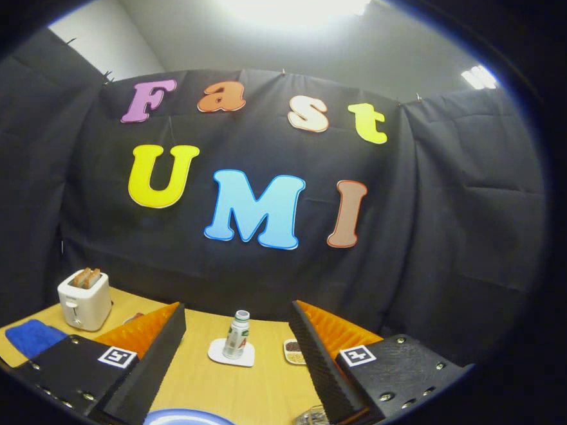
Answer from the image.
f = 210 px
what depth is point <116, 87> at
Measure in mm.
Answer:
669 mm
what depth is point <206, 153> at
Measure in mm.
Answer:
747 mm
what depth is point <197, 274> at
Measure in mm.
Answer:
733 mm
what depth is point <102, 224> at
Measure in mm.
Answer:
668 mm
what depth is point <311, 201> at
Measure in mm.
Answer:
800 mm
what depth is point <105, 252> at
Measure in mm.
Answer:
668 mm
